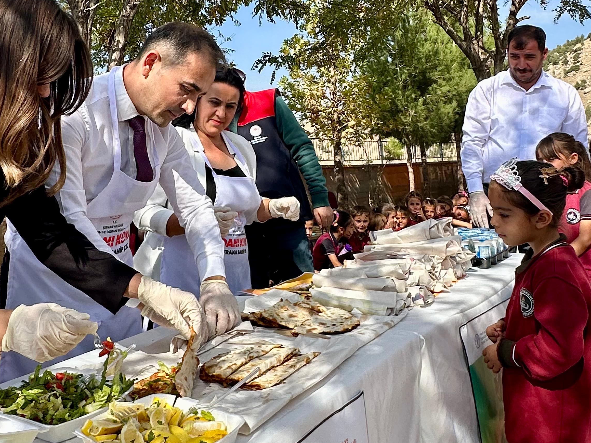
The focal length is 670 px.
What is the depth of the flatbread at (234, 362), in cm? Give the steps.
Opposite edges: (202, 380), (262, 342)
Physical size ≈ 16.9 cm
Apparent size = √((262 - 202)² + (380 - 342)²) = 71 px
Depth = focal length · physical size / apparent size = 670 · 16.9 / 71 = 159.5 cm
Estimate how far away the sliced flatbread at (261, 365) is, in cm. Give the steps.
Opposite edges: (227, 384), (293, 346)
Physical size ≈ 17.9 cm
Apparent size = √((293 - 227)² + (384 - 346)²) = 76 px
Depth = focal length · physical size / apparent size = 670 · 17.9 / 76 = 157.8 cm
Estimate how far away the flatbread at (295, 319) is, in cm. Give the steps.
Opposite edges: (245, 312), (359, 319)
Physical size ≈ 33.7 cm
Apparent size = √((359 - 245)² + (319 - 312)²) = 114 px
Depth = focal length · physical size / apparent size = 670 · 33.7 / 114 = 198.1 cm
